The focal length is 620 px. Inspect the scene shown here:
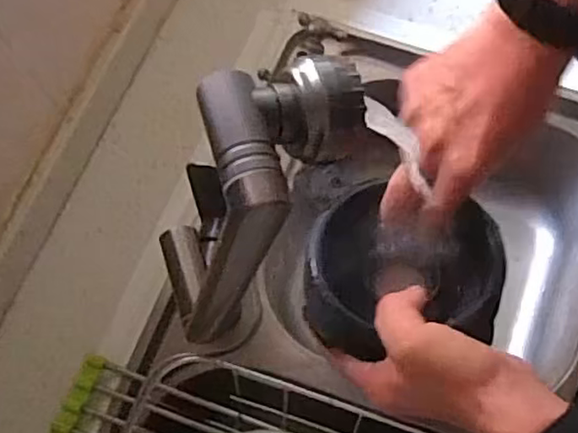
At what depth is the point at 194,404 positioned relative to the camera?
511 mm

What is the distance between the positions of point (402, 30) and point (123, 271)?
370 millimetres

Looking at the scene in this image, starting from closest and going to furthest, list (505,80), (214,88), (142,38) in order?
(214,88) < (505,80) < (142,38)

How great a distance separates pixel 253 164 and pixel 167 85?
0.412 meters

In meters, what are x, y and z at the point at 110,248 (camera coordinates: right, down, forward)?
(-0.163, 0.031, 0.588)

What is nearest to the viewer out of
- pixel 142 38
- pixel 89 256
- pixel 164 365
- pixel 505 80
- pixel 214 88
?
pixel 214 88

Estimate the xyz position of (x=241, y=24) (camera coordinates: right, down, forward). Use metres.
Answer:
(-0.047, -0.197, 0.681)

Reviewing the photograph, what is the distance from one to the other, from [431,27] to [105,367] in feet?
1.524

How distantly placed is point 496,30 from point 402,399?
24.0 centimetres

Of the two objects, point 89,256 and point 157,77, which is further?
point 157,77

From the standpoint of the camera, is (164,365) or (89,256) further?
(89,256)

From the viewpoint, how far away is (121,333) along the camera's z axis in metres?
0.552

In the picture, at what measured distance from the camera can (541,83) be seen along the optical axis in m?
0.378

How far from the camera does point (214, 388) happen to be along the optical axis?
52.1 cm

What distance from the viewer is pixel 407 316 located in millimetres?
380

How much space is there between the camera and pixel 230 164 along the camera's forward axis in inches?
10.26

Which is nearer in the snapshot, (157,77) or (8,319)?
(8,319)

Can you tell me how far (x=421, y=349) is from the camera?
1.195 ft

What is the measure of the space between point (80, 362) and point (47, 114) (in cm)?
21.4

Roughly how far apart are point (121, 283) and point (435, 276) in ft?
0.942

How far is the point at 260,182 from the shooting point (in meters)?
0.255

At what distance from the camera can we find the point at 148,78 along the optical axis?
646 mm

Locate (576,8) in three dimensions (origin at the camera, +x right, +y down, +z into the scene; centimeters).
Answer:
(16.9, -12.1, 36.8)
